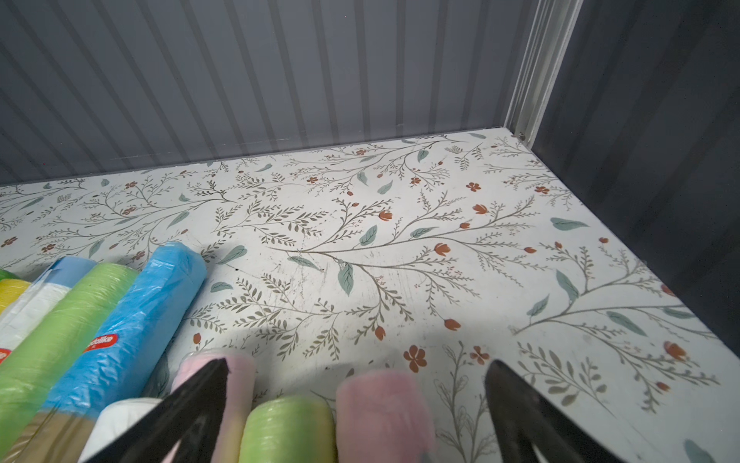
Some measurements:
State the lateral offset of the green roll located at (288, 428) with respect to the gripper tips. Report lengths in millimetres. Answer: 37 millimetres to the left, more or less.
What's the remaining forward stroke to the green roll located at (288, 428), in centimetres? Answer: It's 1.3 centimetres.
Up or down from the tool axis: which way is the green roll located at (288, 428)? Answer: Shift down.
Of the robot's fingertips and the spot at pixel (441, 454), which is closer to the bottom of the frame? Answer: The spot at pixel (441, 454) is closer to the bottom edge than the robot's fingertips.
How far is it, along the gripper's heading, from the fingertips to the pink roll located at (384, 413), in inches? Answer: I'd say 0.6 inches.
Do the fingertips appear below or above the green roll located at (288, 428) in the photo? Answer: In the photo, the fingertips are above the green roll located at (288, 428).
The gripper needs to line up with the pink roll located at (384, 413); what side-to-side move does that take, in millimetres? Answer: Approximately 12 millimetres to the right.
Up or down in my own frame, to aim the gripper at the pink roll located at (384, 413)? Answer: Go down.
